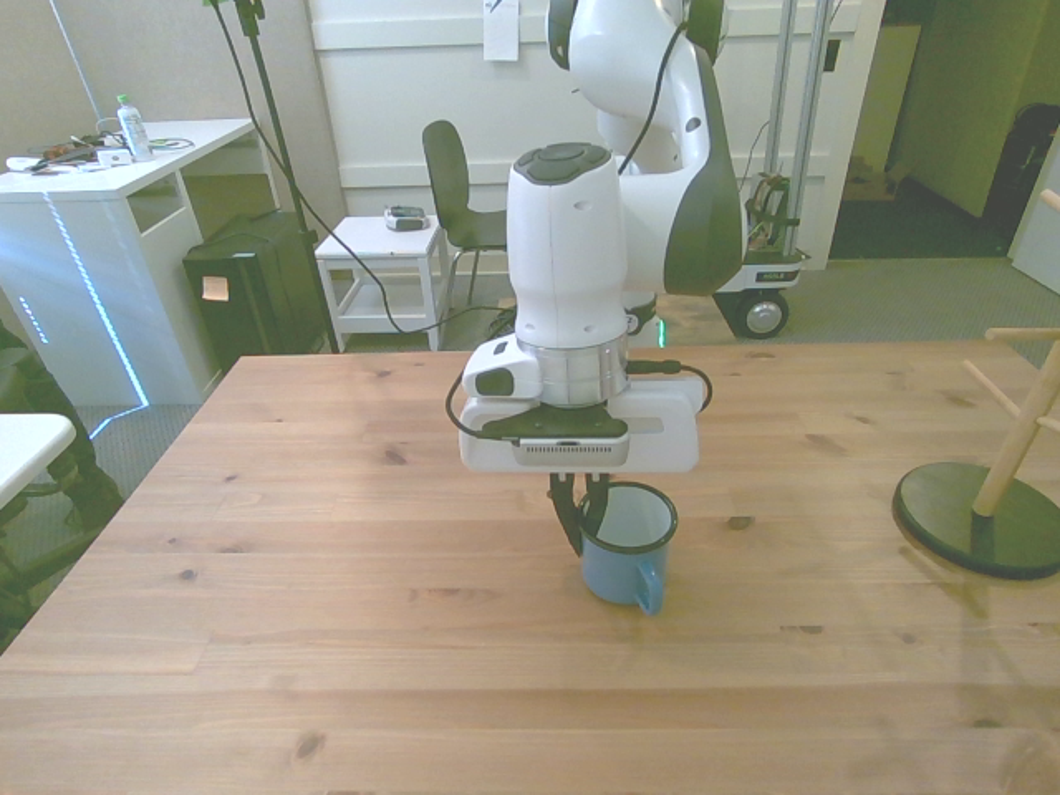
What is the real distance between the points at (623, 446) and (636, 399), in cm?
4.4
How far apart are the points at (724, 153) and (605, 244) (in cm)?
16.2
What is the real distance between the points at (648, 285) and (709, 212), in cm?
7.6
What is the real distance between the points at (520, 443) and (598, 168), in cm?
22.7
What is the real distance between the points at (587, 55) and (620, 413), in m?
0.348
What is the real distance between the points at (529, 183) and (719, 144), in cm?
19.3
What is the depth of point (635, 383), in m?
0.518
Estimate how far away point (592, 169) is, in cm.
42.8
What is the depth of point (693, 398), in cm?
51.7
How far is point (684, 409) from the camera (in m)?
0.507
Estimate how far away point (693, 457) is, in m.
0.526
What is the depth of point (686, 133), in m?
0.550
